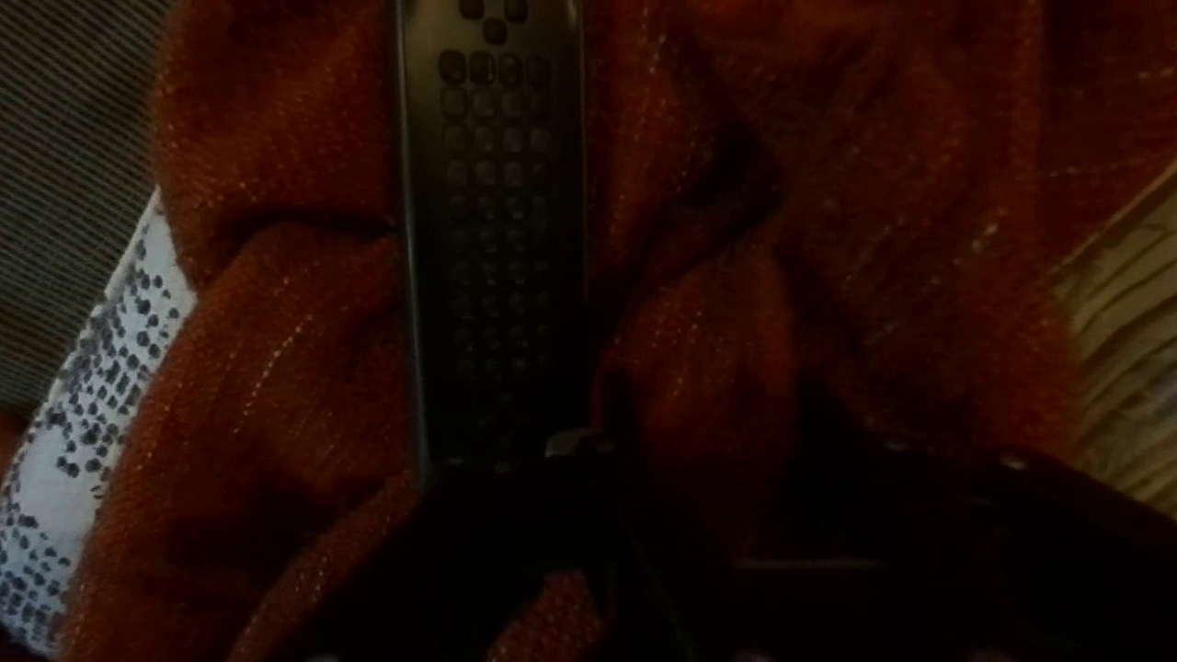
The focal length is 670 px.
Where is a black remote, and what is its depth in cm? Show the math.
Location: (488, 76)
Endpoints: (404, 240), (584, 234)
Size in pixels = sqrt((584 - 404)**2 + (240 - 234)**2) = 180 px
Physical size ~ 4.3 cm
Distance from the camera = focal length * physical size / size in pixels = 670 * 4.3 / 180 = 16.0 cm
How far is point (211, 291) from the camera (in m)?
0.182
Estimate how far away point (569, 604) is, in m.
0.165
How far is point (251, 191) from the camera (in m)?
0.171
